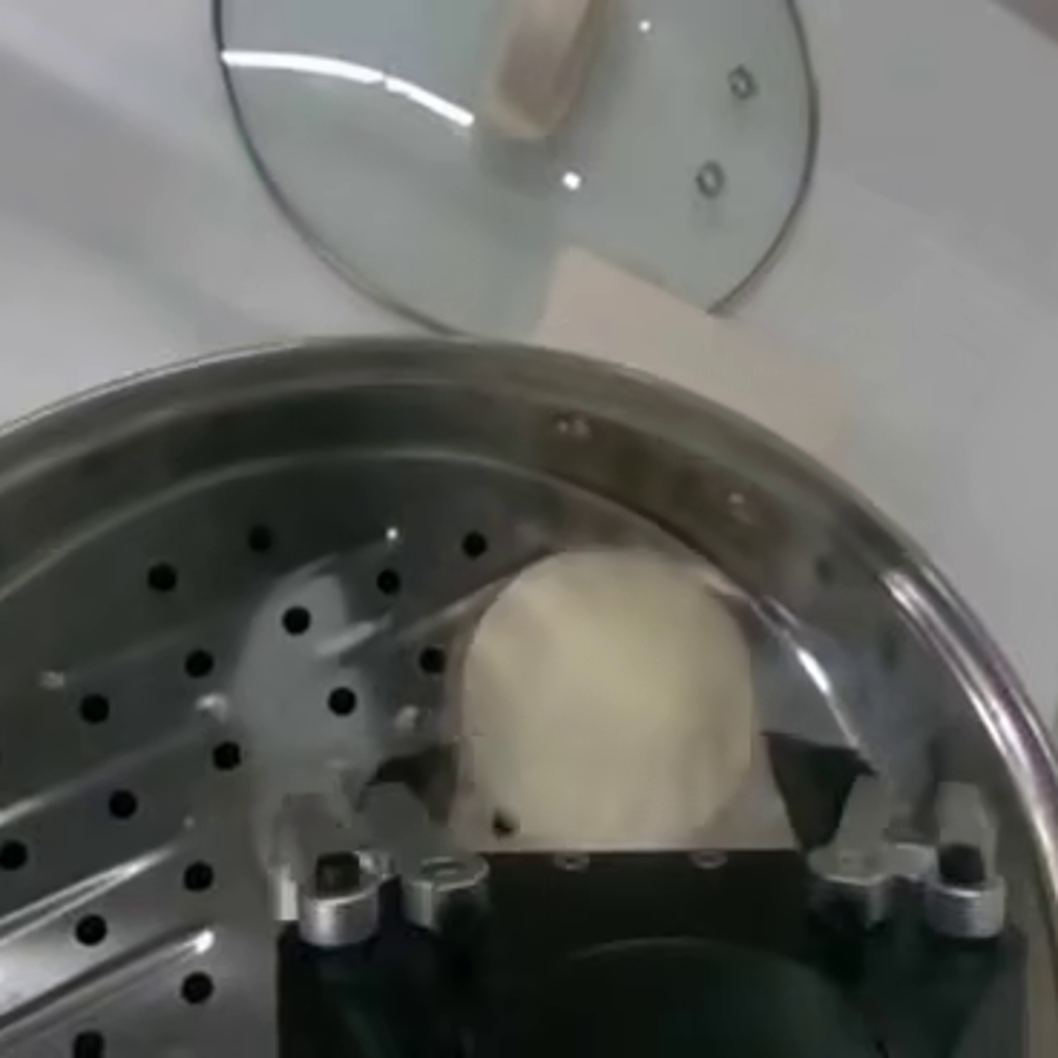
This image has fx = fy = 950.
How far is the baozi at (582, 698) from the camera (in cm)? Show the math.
Real size ≈ 7.5 cm
Opposite edges: (461, 698), (754, 698)
Size in the image = 754 - 461 = 293 px
Depth = focal length × real size / size in the image = 950 × 7.5 / 293 = 24.3 cm
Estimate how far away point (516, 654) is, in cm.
24.4
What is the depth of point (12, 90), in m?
0.384
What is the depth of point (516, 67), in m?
0.401
